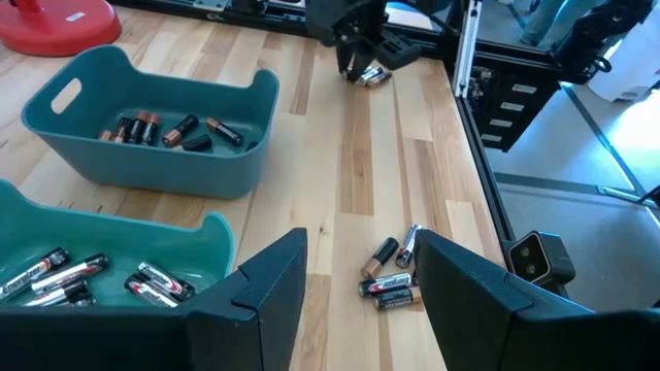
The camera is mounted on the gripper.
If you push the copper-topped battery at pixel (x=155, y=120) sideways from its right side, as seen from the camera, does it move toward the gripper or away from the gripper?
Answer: away from the gripper
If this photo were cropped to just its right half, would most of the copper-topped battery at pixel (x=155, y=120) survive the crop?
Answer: no
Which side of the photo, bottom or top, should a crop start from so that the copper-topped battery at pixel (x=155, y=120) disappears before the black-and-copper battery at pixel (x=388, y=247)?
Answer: top
